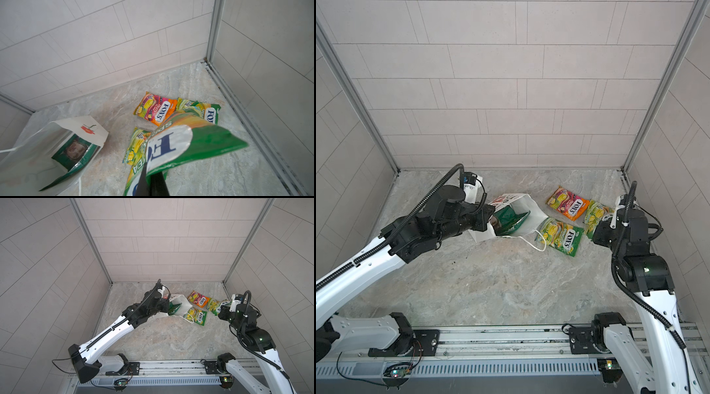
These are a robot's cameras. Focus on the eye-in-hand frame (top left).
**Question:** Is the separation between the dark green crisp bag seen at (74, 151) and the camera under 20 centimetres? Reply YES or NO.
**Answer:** NO

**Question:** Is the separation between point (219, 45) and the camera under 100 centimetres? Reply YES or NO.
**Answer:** YES

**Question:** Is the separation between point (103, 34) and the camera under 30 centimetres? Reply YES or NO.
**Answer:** NO

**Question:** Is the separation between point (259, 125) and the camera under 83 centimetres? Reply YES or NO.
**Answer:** YES

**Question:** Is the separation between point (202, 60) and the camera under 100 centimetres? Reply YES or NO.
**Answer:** YES

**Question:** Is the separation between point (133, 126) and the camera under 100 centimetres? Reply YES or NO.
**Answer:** YES

